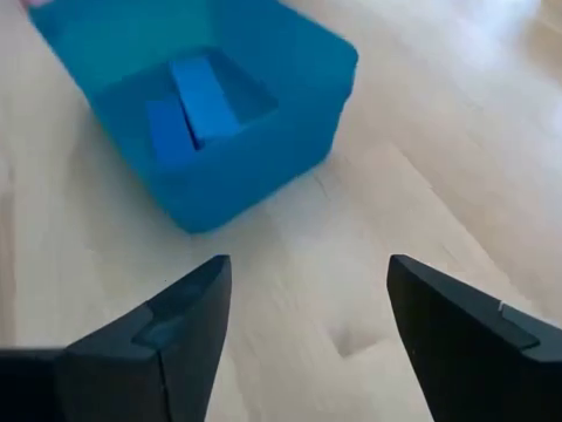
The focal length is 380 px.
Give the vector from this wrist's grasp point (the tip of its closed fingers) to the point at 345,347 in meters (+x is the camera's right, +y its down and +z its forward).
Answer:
(0.020, 0.044, 0.065)

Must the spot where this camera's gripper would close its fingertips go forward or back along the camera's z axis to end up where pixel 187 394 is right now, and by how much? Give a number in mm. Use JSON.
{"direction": "back", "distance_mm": 38}

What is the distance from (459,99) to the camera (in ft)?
0.881

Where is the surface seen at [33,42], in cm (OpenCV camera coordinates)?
(-23.4, -15.8, 35.2)

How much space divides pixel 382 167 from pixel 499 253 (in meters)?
0.081

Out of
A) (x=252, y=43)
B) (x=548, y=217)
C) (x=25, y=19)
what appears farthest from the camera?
(x=25, y=19)

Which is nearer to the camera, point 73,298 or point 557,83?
point 73,298

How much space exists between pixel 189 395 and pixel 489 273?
6.75 inches

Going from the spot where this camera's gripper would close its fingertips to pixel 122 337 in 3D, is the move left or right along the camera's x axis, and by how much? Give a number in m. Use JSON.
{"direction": "left", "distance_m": 0.036}

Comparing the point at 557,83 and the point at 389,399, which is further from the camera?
the point at 557,83

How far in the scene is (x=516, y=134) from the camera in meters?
0.245

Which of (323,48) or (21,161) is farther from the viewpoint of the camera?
(21,161)

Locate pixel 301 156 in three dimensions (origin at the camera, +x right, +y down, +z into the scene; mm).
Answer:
(11, -30, 212)

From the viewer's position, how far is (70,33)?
0.805 feet

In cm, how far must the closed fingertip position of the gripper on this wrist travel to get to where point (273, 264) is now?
9.3

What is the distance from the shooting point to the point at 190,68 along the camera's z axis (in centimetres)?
28.4

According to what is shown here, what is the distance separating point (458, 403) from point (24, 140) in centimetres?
31.0

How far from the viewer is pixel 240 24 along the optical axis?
0.271 meters

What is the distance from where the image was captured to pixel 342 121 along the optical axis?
0.261 metres

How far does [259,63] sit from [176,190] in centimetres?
14.1

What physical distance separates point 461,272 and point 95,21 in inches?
10.79

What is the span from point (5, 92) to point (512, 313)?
0.379 meters

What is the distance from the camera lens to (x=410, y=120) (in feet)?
0.849

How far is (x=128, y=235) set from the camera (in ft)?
0.713

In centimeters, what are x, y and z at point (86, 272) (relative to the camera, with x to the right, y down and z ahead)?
(-10.7, 3.4, 20.5)

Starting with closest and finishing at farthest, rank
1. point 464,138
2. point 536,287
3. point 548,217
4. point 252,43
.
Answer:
point 536,287, point 548,217, point 464,138, point 252,43

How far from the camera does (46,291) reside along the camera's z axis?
20.0cm
